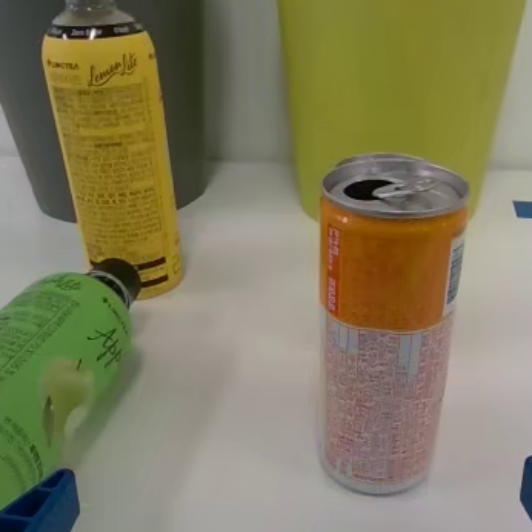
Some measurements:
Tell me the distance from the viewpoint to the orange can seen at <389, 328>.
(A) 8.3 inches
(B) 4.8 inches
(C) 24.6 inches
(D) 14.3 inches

(A) 8.3 inches

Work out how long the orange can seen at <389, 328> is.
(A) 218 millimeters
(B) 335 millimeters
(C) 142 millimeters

(C) 142 millimeters

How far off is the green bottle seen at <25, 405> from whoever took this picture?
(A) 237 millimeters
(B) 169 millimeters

(A) 237 millimeters

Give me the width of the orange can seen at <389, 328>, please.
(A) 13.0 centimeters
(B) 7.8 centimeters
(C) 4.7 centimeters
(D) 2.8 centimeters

(C) 4.7 centimeters

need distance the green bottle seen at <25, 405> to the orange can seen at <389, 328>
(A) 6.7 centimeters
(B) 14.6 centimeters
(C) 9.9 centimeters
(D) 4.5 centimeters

(B) 14.6 centimeters

